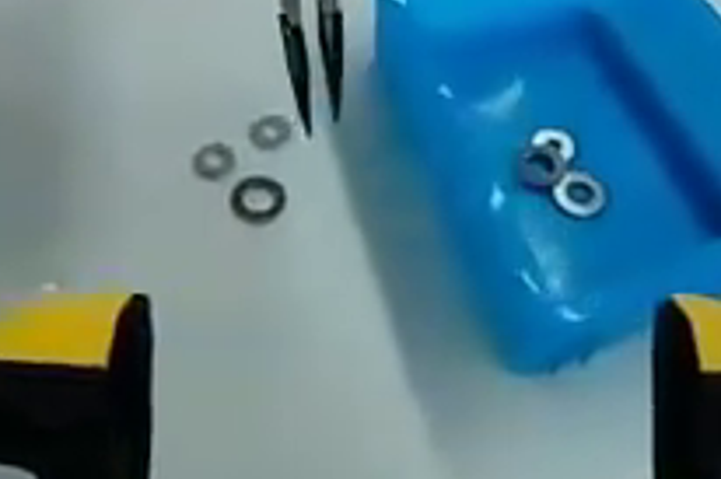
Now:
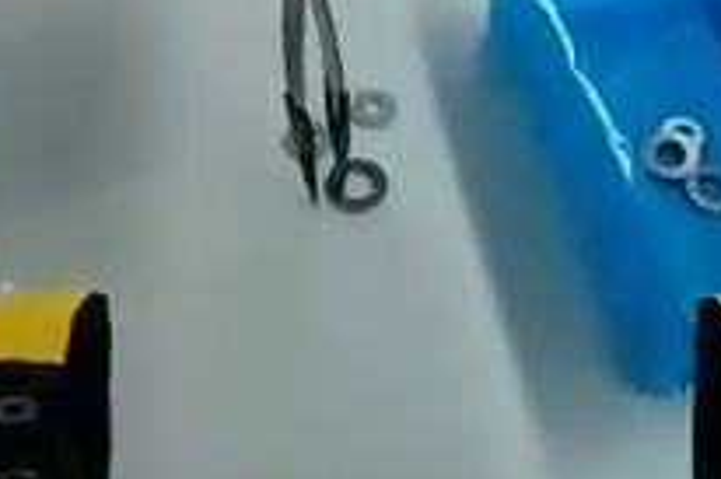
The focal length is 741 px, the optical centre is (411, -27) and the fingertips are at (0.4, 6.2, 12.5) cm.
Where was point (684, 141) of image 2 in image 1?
[553, 153]
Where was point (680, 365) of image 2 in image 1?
[544, 349]
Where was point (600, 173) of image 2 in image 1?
[476, 184]
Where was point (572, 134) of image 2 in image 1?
[450, 150]
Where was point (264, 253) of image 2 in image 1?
[184, 265]
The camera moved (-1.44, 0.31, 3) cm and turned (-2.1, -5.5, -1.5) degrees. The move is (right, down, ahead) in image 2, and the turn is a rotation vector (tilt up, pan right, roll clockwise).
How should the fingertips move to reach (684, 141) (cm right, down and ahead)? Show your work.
Same point in image 1: (553, 153)
Lens distortion: too large to triangulate
Depth by eye ≈ 23.1 cm
Right of the camera ≈ 9.1 cm
Down from the camera ≈ 5.6 cm
From the fingertips = (right, down, depth) − fingertips = (9.1, 5.6, 23.1) − (0.4, 6.2, 12.5) = (8.7, -0.6, 10.6) cm
Between the fingers? no
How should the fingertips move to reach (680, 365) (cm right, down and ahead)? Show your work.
Same point in image 1: (544, 349)
Lens distortion: too large to triangulate
Depth by eye ≈ 15.4 cm
Right of the camera ≈ 6.6 cm
Down from the camera ≈ 9.6 cm
From the fingertips = (right, down, depth) − fingertips = (6.6, 9.6, 15.4) − (0.4, 6.2, 12.5) = (6.2, 3.4, 2.9) cm
Between the fingers? no
